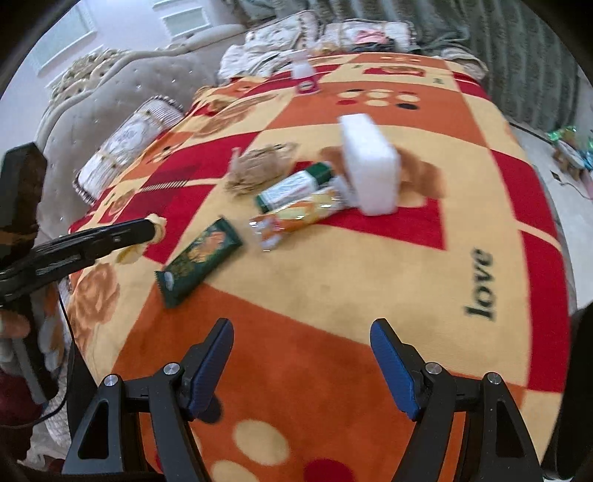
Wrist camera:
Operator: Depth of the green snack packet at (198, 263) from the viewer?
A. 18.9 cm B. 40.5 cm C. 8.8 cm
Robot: A. 18.9 cm
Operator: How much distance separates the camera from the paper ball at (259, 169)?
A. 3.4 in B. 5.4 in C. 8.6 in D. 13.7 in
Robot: C. 8.6 in
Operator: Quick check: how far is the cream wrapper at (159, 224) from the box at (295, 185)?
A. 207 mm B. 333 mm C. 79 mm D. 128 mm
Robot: D. 128 mm
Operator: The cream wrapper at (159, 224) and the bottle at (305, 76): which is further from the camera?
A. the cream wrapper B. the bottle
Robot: B. the bottle
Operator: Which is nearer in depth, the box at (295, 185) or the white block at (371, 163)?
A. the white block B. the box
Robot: A. the white block
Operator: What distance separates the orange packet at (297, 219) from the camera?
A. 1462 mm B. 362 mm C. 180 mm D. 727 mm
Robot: C. 180 mm
